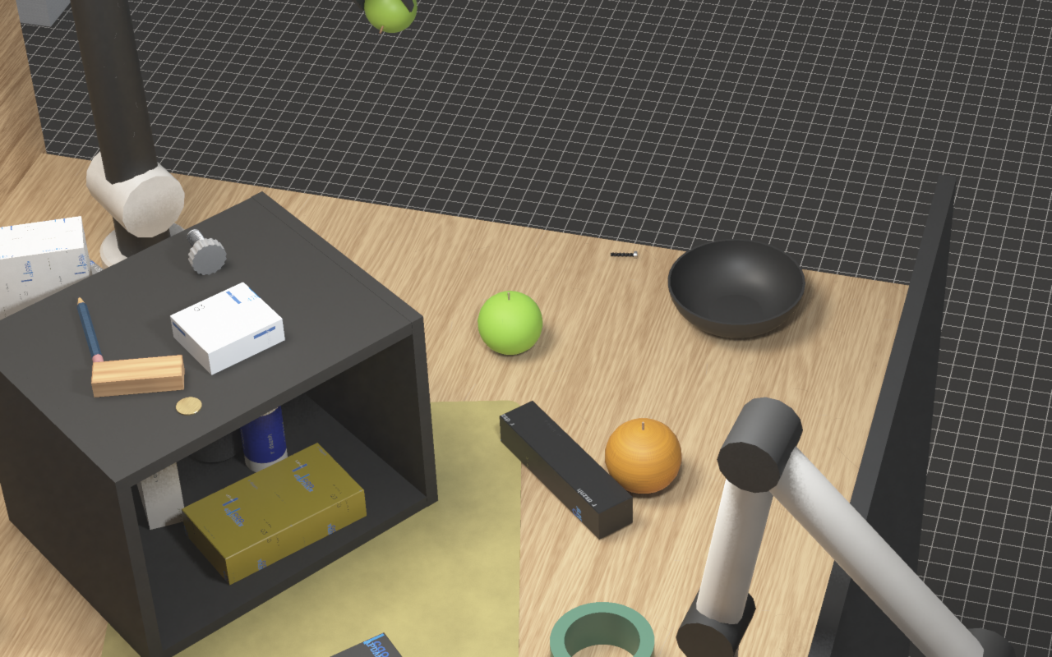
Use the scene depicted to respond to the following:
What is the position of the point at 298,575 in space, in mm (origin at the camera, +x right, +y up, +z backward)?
(-240, -260, -2519)

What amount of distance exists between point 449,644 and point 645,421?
33.6 cm

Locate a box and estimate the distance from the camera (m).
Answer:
(274, 512), 2.529 m

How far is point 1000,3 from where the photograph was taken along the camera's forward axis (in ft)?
15.81

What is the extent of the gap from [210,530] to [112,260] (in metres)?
0.52

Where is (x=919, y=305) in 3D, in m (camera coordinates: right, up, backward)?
(0.427, 0.025, -2.592)

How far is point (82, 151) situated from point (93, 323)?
2145mm

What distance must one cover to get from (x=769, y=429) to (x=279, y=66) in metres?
2.81

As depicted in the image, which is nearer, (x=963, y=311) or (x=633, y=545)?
(x=633, y=545)

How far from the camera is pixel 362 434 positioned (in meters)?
2.66

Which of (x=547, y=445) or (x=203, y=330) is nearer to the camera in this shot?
(x=203, y=330)

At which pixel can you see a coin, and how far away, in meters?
[188,406], 2.348 meters

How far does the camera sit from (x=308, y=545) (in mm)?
2545

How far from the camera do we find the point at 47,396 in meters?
2.37

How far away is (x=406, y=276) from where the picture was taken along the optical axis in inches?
114.99

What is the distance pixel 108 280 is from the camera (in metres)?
2.51

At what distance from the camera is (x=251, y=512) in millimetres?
2530

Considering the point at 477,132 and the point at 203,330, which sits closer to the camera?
the point at 203,330

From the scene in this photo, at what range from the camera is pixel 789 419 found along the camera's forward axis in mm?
2098
